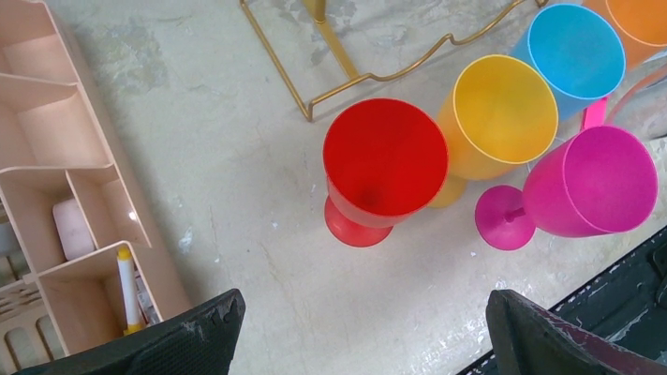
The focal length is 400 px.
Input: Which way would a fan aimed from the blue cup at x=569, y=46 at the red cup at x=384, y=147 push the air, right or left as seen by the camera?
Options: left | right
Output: left
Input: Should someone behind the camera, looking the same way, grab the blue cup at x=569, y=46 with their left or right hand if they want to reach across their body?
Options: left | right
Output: left
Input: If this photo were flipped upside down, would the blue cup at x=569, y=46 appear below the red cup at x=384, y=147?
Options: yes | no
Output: yes
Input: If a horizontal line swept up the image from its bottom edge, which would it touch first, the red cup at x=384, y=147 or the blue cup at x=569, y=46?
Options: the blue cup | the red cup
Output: the red cup
